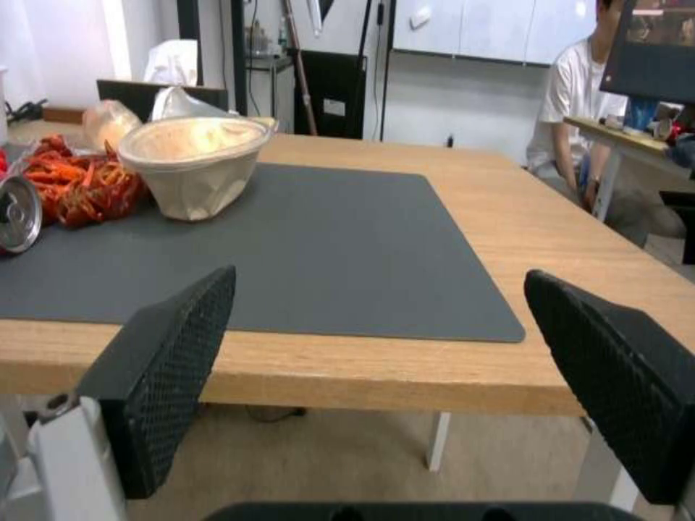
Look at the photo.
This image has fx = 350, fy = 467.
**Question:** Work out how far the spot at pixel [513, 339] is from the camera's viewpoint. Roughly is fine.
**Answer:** 28cm

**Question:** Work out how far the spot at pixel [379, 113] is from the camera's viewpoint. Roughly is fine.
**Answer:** 274cm

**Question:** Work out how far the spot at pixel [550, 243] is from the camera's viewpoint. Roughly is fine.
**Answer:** 43cm

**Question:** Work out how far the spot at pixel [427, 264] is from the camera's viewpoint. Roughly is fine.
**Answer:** 37cm

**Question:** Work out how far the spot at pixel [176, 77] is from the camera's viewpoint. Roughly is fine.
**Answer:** 71cm

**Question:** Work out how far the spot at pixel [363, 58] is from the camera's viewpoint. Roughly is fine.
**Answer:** 250cm

